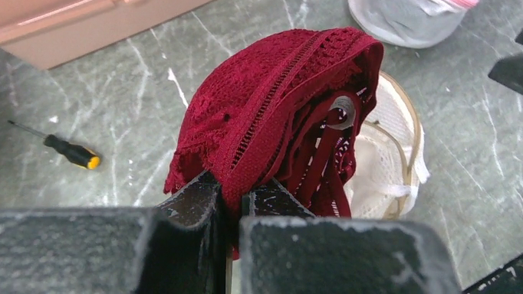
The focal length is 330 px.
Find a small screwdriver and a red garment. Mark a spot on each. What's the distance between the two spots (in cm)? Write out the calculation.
Small screwdriver: pixel (77, 154), depth ≈ 42.6 cm
Red garment: pixel (261, 112), depth ≈ 10.1 cm
Gap in the image plane ≈ 23.9 cm
Depth gap = 42.6 - 10.1 = 32.5 cm
Total distance = √(gap in the image plane² + depth gap²) = √(23.9² + 32.5²) = 40.3 cm
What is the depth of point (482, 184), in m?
0.419
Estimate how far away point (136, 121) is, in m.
0.467
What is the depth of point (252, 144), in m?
0.095
